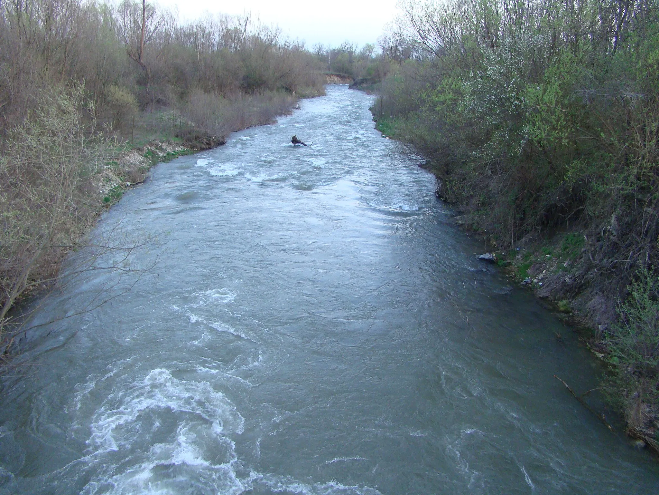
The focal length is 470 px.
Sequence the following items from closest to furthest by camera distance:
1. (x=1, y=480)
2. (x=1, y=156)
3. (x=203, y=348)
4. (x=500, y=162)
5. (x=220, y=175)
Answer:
(x=1, y=480)
(x=203, y=348)
(x=1, y=156)
(x=500, y=162)
(x=220, y=175)

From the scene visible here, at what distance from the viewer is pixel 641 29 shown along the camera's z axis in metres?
8.76

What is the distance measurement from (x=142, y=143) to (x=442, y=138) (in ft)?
45.0

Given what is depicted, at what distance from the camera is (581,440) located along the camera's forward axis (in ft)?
20.5

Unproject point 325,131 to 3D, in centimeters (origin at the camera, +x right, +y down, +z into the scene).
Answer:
(-25, -727, 2947)

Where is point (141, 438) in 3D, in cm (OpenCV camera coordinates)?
(-242, 245, 606)

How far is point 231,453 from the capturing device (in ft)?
19.5

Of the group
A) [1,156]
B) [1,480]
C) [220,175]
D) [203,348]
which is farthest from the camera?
[220,175]

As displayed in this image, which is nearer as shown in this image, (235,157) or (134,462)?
(134,462)

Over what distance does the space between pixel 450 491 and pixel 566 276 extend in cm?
574

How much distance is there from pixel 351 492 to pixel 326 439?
86cm

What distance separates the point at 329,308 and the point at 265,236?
4072mm

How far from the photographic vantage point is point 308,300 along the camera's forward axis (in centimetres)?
960

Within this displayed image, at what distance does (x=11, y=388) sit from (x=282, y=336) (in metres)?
4.11

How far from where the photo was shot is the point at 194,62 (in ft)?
115

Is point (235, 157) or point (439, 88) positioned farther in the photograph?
point (235, 157)

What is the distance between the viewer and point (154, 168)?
20.1 metres

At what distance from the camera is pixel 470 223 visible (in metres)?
13.8

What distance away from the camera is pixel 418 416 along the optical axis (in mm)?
6598

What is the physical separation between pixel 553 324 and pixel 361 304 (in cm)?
365

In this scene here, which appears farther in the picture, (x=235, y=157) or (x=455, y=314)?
(x=235, y=157)

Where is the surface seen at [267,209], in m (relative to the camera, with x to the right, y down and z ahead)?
(-1.95, -1.18, 14.84)

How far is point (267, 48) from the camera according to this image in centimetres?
4541
